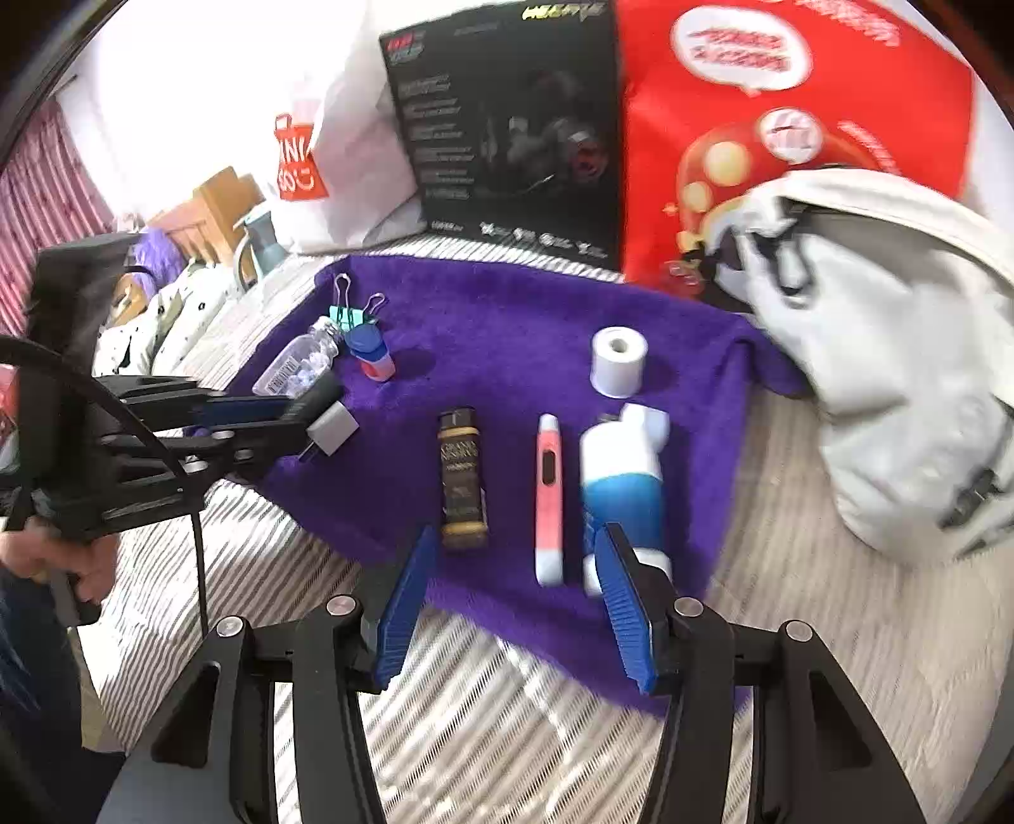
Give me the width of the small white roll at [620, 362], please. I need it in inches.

About 1.2 in, judging by the image.

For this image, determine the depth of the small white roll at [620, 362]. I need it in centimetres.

I'd estimate 20.1 cm.

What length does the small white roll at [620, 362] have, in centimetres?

Somewhere around 4.2 cm.

